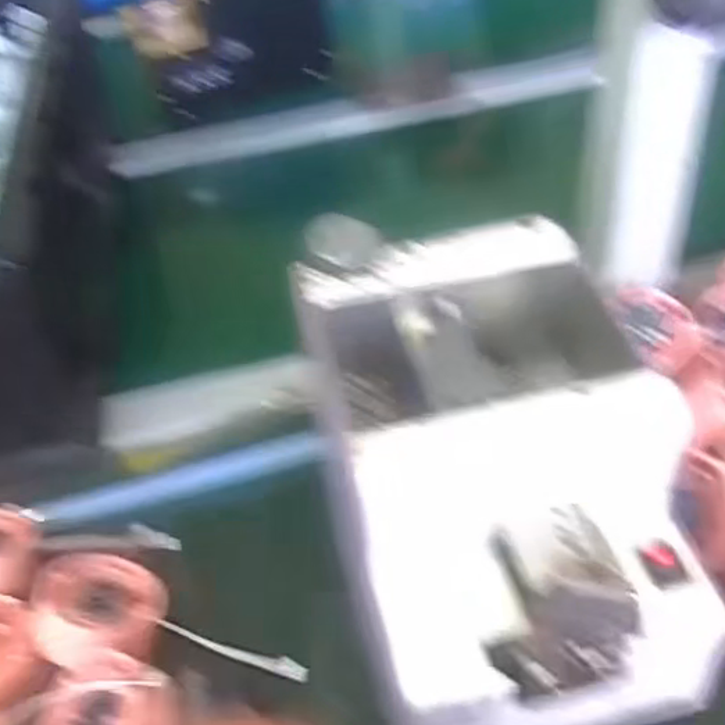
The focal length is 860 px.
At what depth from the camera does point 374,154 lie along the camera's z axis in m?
1.24

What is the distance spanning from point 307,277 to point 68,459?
211mm

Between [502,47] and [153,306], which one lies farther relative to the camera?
[502,47]

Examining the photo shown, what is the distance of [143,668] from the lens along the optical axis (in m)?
0.36

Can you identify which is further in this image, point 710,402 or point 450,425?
point 710,402

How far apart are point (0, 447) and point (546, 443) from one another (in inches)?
12.12

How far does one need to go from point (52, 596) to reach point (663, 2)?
392 millimetres

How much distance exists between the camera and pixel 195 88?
31.97 inches

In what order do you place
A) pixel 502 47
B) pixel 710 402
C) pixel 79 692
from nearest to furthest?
pixel 79 692 → pixel 710 402 → pixel 502 47

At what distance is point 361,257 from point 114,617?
0.20 metres

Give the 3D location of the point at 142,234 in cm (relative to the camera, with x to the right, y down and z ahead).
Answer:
(-21.3, -12.4, 82.5)

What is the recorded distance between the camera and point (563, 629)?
12.17 inches

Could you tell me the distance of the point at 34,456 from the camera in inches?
19.20

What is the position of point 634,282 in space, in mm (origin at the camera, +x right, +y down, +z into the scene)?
(161, -48, 517)

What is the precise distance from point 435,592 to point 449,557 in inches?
0.53

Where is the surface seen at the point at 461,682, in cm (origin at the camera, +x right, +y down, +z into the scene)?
(3.5, 11.3, 31.2)

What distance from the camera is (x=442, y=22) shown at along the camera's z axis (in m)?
1.17

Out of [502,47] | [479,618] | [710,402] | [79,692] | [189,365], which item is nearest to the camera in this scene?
[479,618]

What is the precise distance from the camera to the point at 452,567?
32.3 cm

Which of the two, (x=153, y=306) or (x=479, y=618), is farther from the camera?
(x=153, y=306)

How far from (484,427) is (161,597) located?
188 millimetres

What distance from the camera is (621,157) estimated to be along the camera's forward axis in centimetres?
47.8

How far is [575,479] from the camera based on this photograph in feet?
1.09
